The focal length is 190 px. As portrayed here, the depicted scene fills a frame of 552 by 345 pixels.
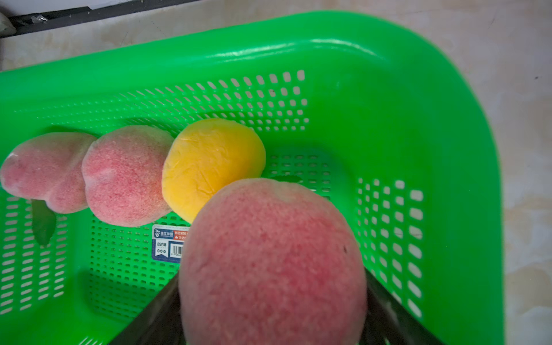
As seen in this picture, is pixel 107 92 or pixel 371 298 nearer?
pixel 371 298

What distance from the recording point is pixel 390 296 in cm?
7.2

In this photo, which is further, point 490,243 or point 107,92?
point 107,92

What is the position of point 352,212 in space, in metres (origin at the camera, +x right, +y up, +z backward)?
(0.067, -0.033, -0.156)

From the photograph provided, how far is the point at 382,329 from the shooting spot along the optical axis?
0.071m

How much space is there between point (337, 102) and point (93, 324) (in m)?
0.329

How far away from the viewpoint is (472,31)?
14.5 cm

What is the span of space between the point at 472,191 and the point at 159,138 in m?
0.188

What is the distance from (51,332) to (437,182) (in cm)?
35.7

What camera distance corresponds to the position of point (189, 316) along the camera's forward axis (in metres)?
0.063

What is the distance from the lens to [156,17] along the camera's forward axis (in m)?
0.225

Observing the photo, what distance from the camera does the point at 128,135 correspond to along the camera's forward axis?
14.6cm

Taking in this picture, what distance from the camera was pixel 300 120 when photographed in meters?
0.139

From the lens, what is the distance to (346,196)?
159mm

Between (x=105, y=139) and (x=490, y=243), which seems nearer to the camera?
(x=490, y=243)

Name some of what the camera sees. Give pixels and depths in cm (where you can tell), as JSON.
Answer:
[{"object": "held pink peach", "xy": [271, 260]}, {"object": "label", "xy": [167, 243], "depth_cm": 20.4}]

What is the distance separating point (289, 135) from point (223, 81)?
0.068 metres

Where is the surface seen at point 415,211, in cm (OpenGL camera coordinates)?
(7.1, -2.0, -9.4)
